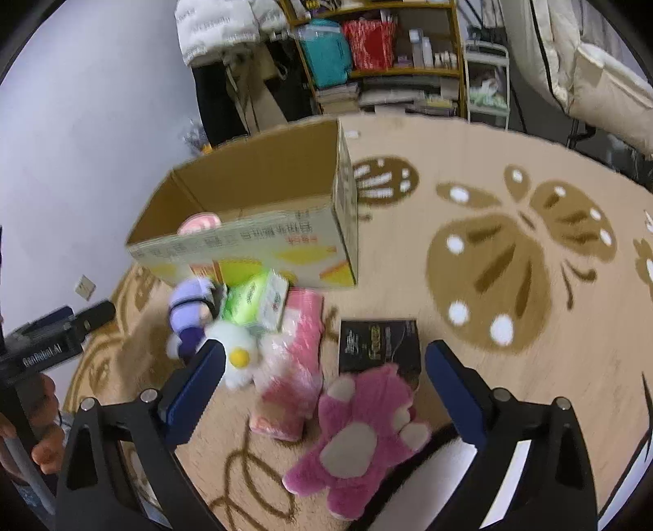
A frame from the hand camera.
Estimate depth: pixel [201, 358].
8.7 centimetres
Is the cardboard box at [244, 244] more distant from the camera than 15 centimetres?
yes
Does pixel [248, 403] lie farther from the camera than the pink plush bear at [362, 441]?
yes
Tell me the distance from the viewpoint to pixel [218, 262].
21.8 centimetres
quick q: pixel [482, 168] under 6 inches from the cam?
no
